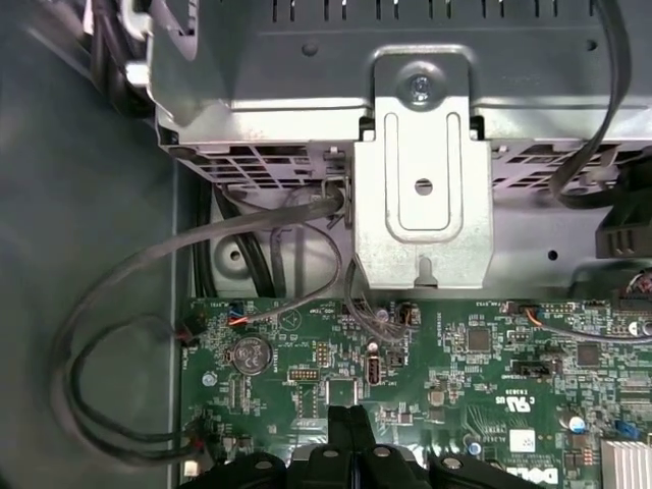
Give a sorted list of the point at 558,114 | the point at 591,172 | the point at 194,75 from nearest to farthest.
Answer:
the point at 194,75
the point at 558,114
the point at 591,172

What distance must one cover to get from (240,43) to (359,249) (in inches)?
3.41

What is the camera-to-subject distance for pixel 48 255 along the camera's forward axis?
129 millimetres

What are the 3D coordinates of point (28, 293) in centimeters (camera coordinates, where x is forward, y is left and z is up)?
(12.0, 9.0, -1.3)

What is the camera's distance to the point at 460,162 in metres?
0.14

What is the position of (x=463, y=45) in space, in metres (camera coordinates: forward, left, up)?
(0.143, -0.049, 0.073)

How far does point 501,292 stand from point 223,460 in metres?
0.18

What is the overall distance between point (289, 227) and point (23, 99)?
0.14 m

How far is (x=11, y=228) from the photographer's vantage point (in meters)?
0.12

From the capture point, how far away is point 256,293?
0.786 feet

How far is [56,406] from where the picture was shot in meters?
0.12

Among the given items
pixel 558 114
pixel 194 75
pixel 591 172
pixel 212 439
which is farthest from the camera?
pixel 212 439

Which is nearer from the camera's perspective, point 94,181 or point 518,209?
point 94,181

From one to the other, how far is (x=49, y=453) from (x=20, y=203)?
0.08m

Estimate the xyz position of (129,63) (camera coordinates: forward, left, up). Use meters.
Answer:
(0.089, 0.044, 0.041)

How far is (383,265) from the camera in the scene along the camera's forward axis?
14.0cm

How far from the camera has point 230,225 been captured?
0.14 m

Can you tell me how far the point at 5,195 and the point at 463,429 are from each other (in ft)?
0.73

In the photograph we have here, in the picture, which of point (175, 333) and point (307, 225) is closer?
point (175, 333)

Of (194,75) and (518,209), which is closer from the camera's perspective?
(194,75)

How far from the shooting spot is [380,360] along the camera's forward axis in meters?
0.22

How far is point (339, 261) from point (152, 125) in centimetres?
11.5

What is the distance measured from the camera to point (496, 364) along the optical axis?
216 mm
